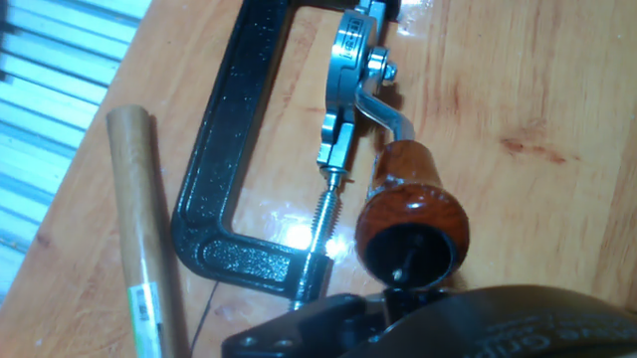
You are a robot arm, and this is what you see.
[INFO] point column 73, row 151 depth value: 0.40 metres
[INFO] Distance (point column 73, row 151, point column 521, row 137): 0.39 metres
[INFO] est. distance point column 471, row 236 to point column 495, row 226: 0.02 metres
[INFO] distance camera to point column 279, row 202: 0.37 metres
[INFO] sensor-to-point column 521, row 137 distance: 0.37 metres
[INFO] estimated 3D distance, point column 57, row 241 to point column 279, row 202: 0.19 metres
[INFO] camera depth of point column 471, row 236: 0.35 metres
